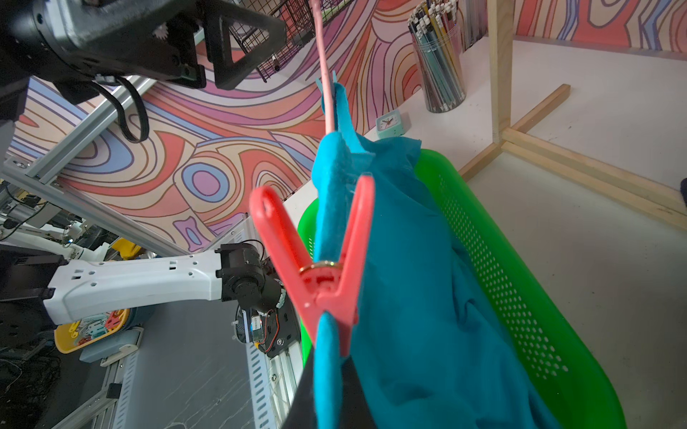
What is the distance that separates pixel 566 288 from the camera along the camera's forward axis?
0.954ft

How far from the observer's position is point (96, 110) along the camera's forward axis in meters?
0.445

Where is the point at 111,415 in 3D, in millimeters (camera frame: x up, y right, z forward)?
(-418, -491, 533)

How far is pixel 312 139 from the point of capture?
670 mm

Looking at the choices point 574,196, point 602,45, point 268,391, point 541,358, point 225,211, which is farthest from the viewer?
point 225,211

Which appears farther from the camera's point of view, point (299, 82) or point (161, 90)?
point (299, 82)

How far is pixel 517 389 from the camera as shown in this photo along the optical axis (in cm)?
19.3

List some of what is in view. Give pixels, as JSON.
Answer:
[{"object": "red clothespin", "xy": [323, 282]}]

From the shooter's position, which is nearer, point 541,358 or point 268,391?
point 268,391

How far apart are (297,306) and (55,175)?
678 mm

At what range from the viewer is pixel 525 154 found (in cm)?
38.5

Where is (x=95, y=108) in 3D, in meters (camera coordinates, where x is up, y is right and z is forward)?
(0.190, -0.452, 0.458)

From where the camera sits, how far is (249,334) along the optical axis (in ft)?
1.549

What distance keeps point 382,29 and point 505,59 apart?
367 millimetres

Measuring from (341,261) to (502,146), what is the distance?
45.9cm

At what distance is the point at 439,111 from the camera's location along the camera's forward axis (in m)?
0.546

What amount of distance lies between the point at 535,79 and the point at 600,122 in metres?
0.154

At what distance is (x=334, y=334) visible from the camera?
0.219 feet
